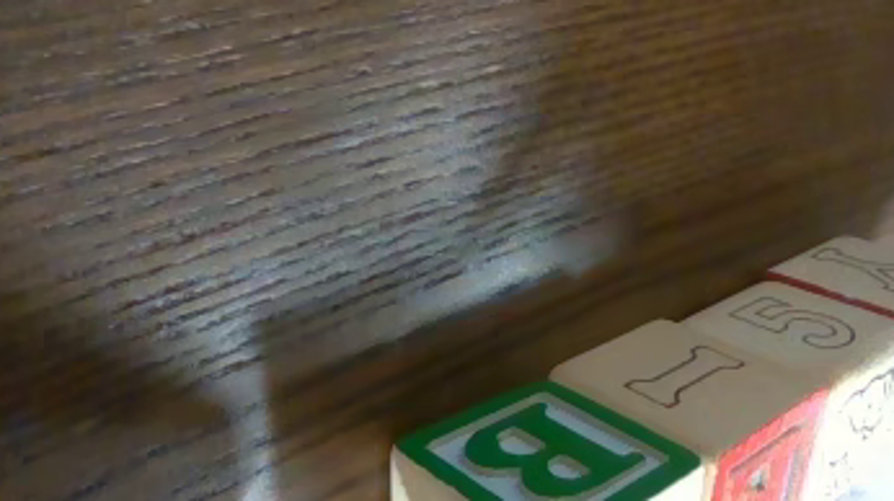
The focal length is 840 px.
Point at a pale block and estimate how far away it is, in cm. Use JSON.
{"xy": [815, 334], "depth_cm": 13.8}
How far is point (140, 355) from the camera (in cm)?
8.4
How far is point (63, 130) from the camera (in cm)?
7.2
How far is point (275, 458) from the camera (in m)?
0.10
